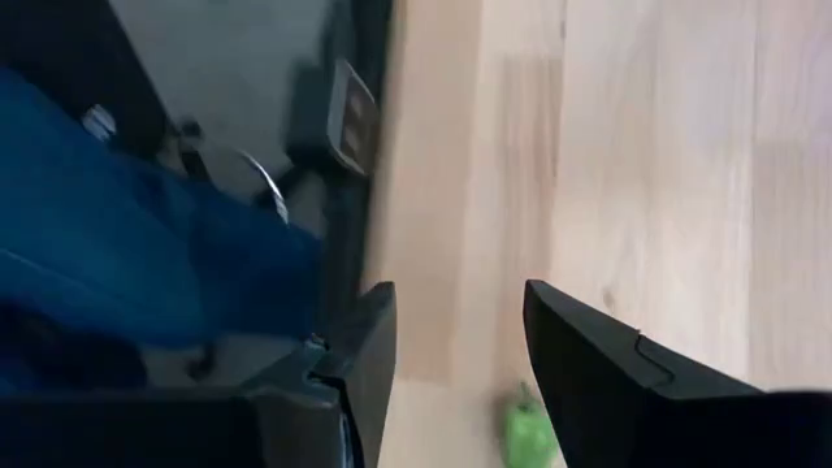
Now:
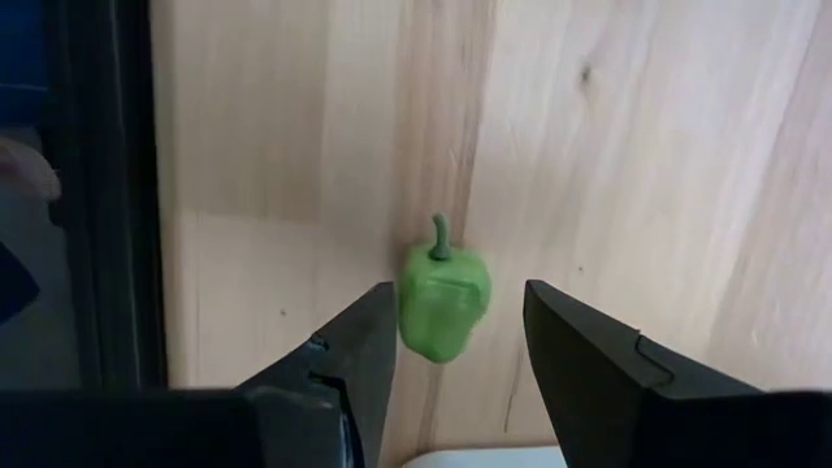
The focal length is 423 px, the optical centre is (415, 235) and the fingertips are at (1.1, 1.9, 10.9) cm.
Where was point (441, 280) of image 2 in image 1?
[527, 420]
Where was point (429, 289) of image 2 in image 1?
[520, 426]
